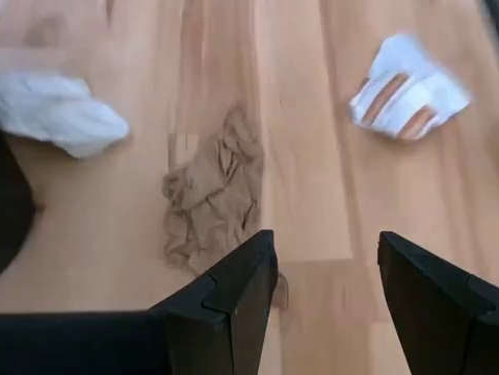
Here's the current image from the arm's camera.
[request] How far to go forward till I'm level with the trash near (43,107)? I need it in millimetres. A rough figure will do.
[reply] 85
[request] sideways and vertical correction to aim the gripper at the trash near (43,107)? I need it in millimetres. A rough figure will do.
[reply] left: 147 / up: 36
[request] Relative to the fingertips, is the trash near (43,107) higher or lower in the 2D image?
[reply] higher
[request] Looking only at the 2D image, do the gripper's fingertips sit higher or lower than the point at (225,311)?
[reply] higher
